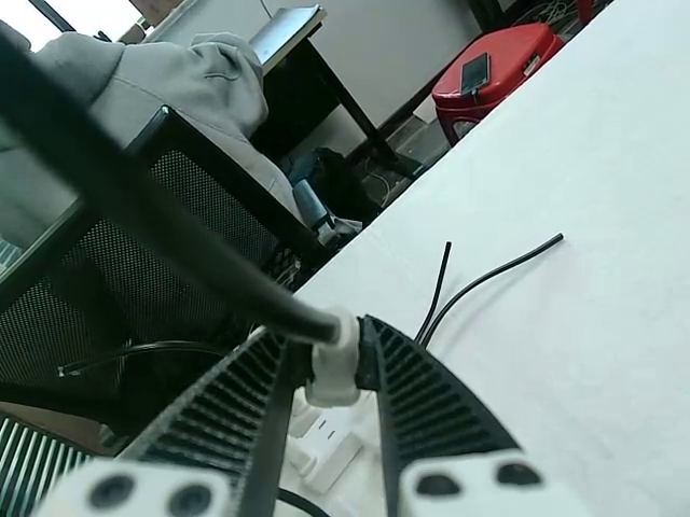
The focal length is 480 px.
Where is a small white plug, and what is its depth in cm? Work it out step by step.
Position in the image: (335, 377)
Endpoints: (312, 357), (358, 357)
Size in the image = 358 - 312 = 46 px
Actual size ≈ 1.2 cm
Depth = focal length × actual size / size in the image = 480 × 1.2 / 46 = 12.5 cm
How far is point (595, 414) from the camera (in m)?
0.233
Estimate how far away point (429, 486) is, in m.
0.075
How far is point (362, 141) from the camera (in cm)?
202.3
